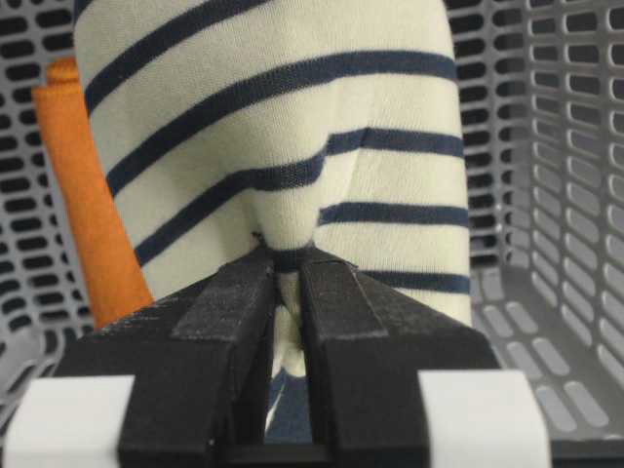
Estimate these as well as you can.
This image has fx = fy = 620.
Relative to the camera, the slotted basket walls at pixel (565, 195) sits at a depth of 35 centimetres.
Pixel (17, 309) lies at roughly 44 centimetres from the camera.
The front-to-back separation from the folded orange cloth at pixel (89, 215) back to pixel (483, 255) is 12 centimetres.
Seen from the camera, pixel (535, 248) lies at a depth of 40 centimetres.
Measured from the camera, pixel (46, 368) is 44 centimetres away.
